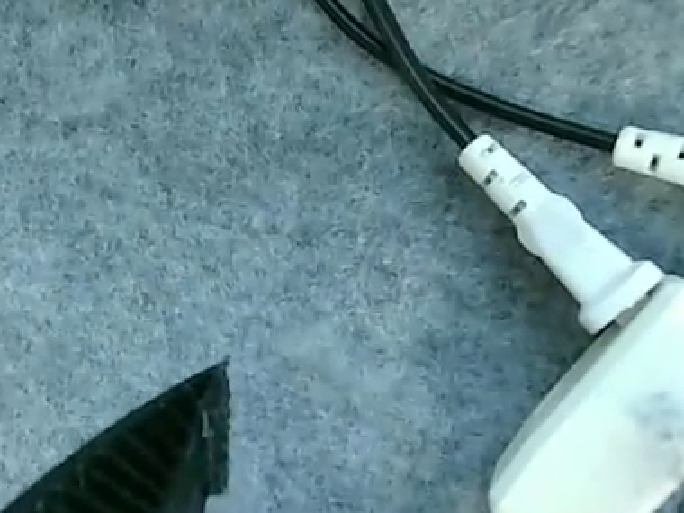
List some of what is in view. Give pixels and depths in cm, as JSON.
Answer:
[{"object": "white outlet block", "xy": [630, 427], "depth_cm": 14.1}]

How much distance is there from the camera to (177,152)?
0.189 metres

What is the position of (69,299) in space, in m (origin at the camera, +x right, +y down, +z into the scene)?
(-0.066, 0.010, 0.193)

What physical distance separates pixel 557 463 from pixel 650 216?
0.057m

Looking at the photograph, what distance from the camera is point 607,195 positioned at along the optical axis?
0.569 feet

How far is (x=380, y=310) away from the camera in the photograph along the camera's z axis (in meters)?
0.180

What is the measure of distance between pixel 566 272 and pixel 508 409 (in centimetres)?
3.7

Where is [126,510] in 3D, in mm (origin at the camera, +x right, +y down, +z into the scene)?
(-27, 32, 99)

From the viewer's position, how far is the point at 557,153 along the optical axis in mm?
176

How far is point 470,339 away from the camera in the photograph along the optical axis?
0.177 m

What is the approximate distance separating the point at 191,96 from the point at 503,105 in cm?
7.0

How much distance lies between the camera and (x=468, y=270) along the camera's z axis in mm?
177

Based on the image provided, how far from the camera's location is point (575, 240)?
0.502 ft

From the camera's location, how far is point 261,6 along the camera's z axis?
18.6cm
